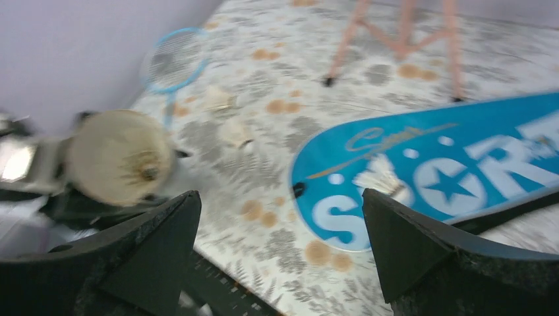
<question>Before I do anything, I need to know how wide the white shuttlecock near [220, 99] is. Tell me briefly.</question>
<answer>Around 2.6 inches, I'd say.</answer>
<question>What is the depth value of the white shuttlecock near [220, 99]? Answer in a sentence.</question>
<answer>I'd say 25.1 inches.</answer>
